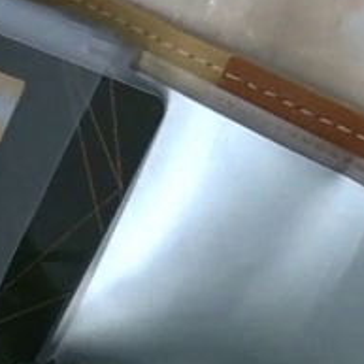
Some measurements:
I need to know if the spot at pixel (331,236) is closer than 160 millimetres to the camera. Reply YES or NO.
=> YES
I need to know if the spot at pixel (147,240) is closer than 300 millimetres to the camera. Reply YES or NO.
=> YES
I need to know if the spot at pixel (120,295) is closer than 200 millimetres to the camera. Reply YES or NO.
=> YES
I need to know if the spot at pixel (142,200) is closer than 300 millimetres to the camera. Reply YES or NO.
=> YES
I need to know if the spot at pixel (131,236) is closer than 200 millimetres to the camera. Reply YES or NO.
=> YES
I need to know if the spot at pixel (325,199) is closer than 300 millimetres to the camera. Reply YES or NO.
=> YES
